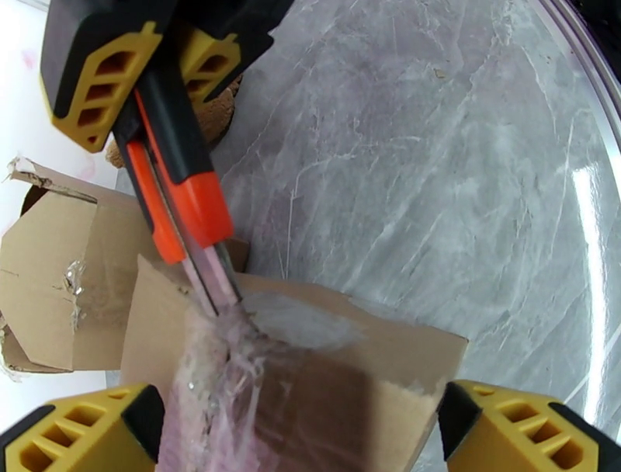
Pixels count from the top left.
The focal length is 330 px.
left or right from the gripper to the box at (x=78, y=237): left
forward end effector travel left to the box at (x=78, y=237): 0.100 m
